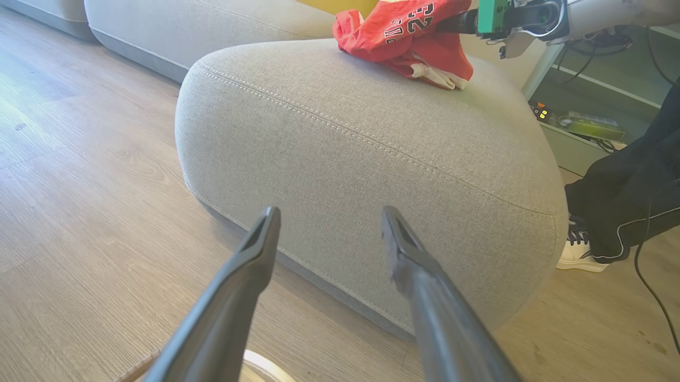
Q1. Is the distance from the camera to pixel (274, 319) greater than the distance to the floor located at (80, 186)? Return a boolean.
A1. False

Q2. Pixel (60, 226) or pixel (513, 146), farther from camera?
A2. Pixel (60, 226).

Q3. I'd like the distance from the camera to pixel (132, 211). In inches, please.
A3. 20.7 inches.

Q4. How far does pixel (200, 225) lie from the point of view of this shot in inches?
A4. 21.3 inches.

Q5. Say whether pixel (404, 184) is located less than 20 inches from the camera that shot this. Return a boolean.
A5. True

Q6. Distance from the floor located at (80, 186) to pixel (124, 70) in inches?
A6. 27.6 inches.

Q7. What's the distance to pixel (124, 70) from the camera position in inches?
A7. 39.1 inches.

